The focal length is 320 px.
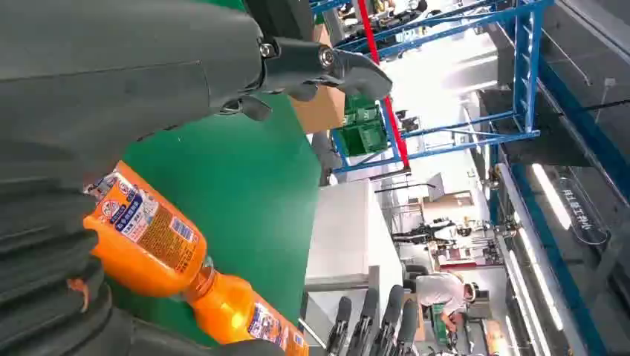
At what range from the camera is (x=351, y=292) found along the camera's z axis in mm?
1347

